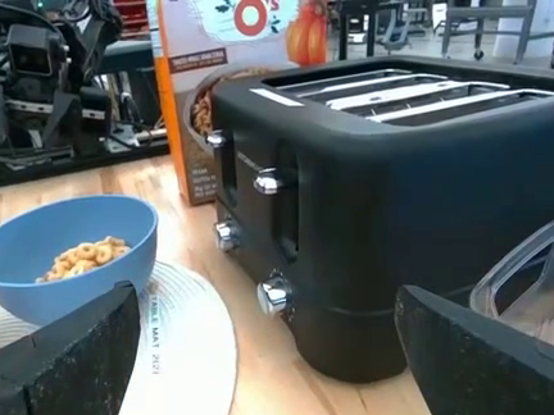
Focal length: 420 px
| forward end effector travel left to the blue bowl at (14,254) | 26 cm |
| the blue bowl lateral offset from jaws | 21 cm left |
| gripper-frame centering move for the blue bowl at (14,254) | 21 cm left, 10 cm down |
